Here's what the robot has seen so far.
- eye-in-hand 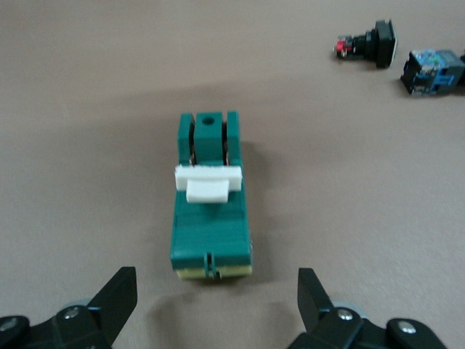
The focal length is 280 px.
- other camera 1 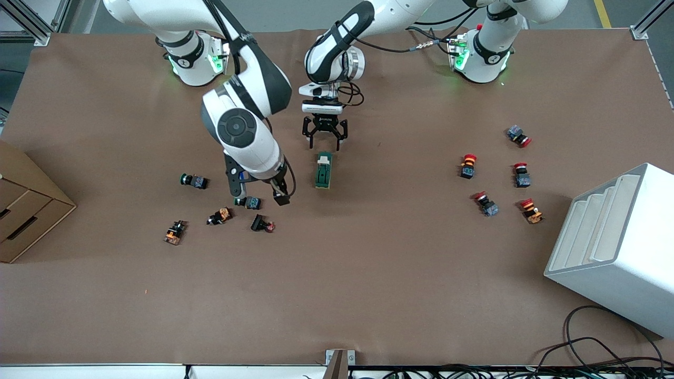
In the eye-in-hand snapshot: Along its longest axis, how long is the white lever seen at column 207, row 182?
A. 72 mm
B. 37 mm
B
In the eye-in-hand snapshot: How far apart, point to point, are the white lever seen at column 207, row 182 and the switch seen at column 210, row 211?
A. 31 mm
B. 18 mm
B
